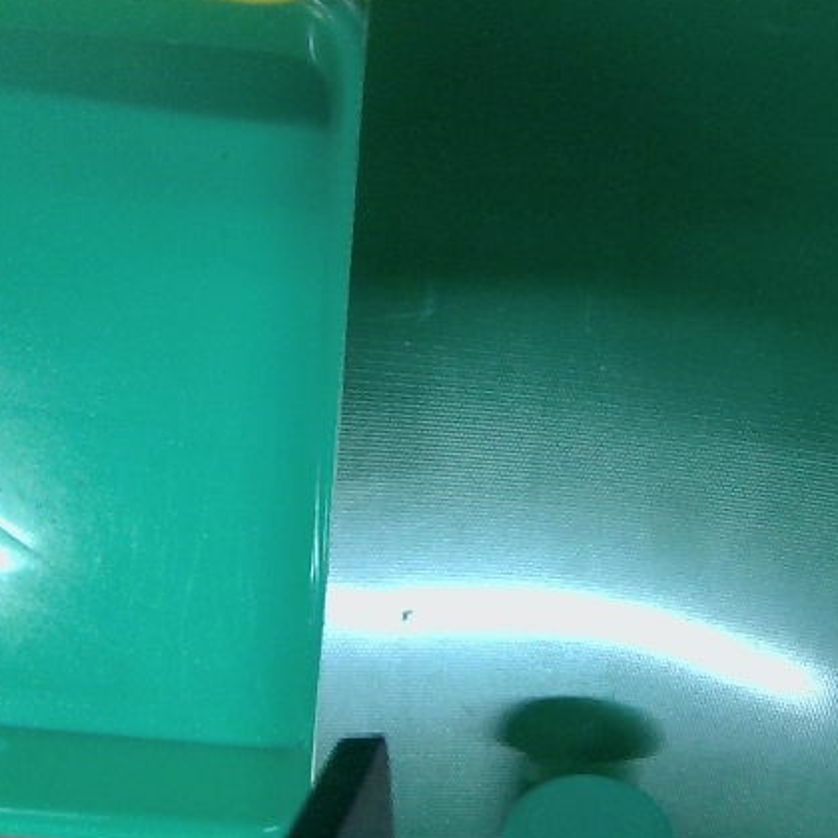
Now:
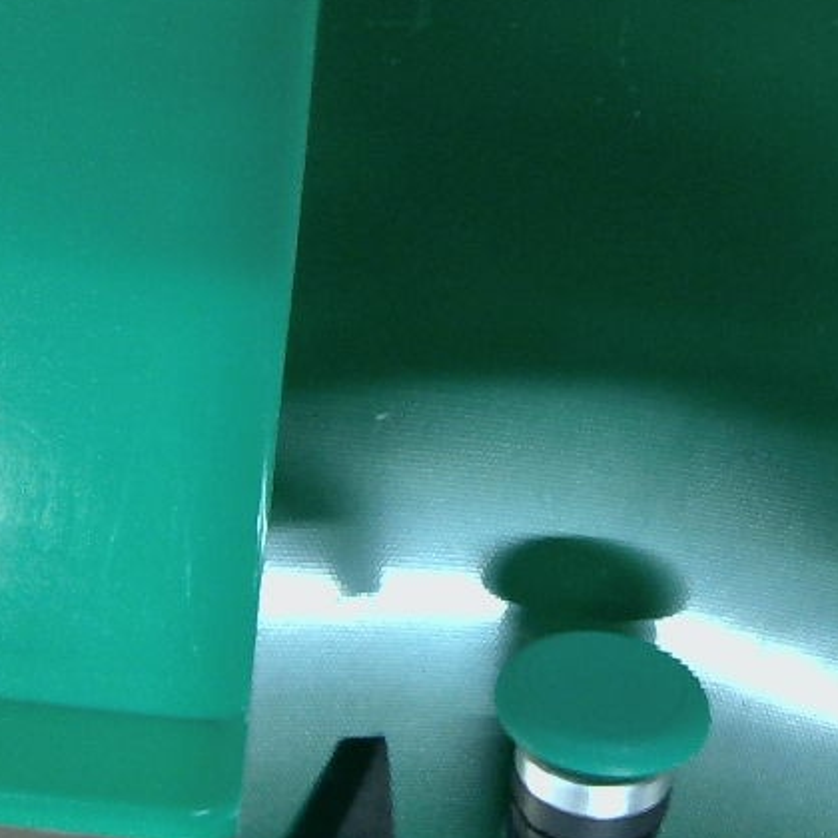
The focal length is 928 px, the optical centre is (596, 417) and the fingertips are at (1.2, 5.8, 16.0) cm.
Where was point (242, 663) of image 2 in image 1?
[302, 697]
